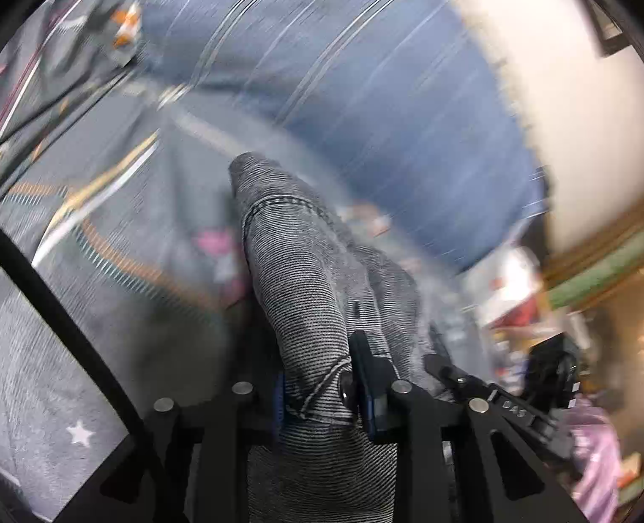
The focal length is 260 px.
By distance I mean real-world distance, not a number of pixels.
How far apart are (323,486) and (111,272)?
0.510 feet

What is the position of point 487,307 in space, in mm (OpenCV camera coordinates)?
(467, 125, 614)

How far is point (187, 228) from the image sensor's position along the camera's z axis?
0.578 ft

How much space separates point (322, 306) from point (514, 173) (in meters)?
0.689

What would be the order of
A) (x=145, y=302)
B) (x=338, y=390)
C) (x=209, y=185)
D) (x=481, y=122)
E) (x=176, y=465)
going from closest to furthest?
(x=176, y=465) < (x=338, y=390) < (x=145, y=302) < (x=209, y=185) < (x=481, y=122)

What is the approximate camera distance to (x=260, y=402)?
0.074m

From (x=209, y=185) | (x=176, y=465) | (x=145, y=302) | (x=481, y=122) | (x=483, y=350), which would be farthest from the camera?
(x=483, y=350)

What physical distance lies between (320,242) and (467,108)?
18.66 inches

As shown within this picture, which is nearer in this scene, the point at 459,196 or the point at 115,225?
the point at 115,225

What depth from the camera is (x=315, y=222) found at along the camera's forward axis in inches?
5.65

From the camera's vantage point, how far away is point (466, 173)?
18.90 inches

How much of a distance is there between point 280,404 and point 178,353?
3.45 inches

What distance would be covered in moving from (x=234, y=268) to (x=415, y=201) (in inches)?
16.90

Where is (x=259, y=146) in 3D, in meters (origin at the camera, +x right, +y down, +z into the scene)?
(-0.078, -0.146, 0.297)

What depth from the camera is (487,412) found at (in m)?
0.060

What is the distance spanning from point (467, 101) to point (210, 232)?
50.2 cm

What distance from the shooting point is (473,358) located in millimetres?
490

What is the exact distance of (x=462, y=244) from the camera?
0.620m

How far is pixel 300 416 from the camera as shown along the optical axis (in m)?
0.086

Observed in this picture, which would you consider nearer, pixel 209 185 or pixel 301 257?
pixel 301 257

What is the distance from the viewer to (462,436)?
2.33 inches

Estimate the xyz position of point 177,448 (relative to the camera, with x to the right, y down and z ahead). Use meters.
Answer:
(-0.042, 0.054, 0.051)
